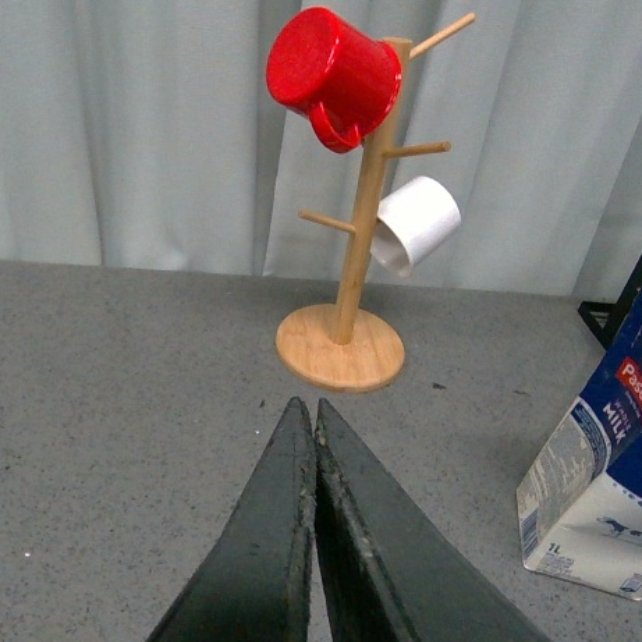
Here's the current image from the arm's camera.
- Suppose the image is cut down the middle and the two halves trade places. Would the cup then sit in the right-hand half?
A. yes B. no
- B.
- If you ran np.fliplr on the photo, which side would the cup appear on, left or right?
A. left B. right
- A.
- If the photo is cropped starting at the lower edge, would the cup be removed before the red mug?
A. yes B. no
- A.
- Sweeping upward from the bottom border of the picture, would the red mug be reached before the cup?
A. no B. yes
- A.
